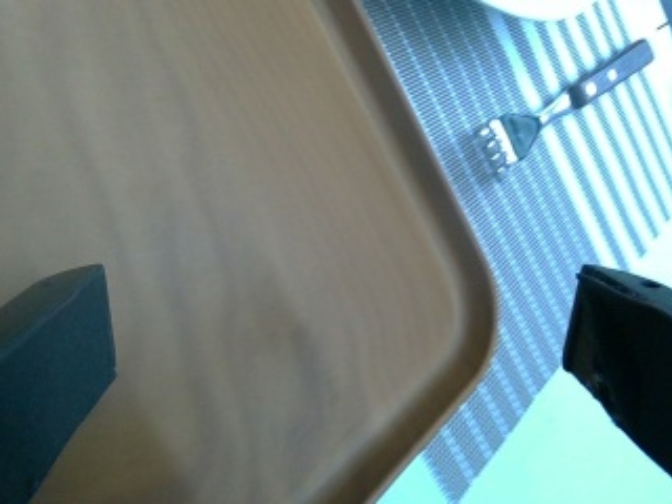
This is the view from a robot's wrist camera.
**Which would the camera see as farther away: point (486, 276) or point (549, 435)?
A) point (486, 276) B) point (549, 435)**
B)

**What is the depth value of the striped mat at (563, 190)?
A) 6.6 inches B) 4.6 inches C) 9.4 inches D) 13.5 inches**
C)

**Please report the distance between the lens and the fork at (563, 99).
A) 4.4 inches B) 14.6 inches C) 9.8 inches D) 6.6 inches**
C)

